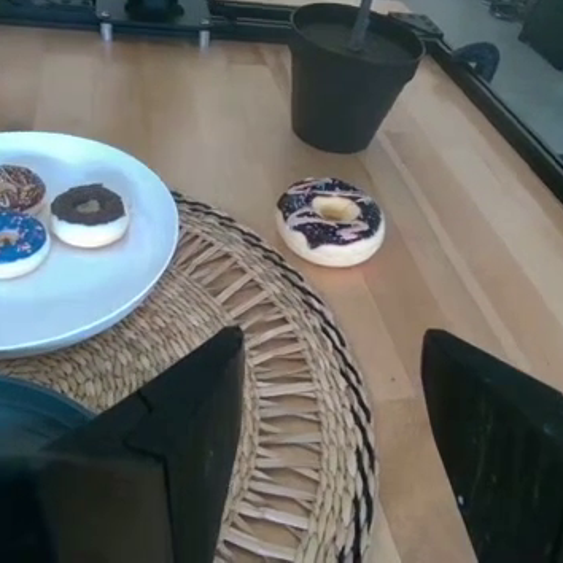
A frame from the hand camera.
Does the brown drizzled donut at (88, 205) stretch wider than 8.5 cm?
no
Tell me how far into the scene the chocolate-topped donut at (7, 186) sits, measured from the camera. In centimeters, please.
34.2 cm, roughly.
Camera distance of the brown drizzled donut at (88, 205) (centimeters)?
About 34.1 cm from the camera.
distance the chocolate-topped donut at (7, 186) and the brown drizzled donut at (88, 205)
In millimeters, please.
It comes to 56 mm.
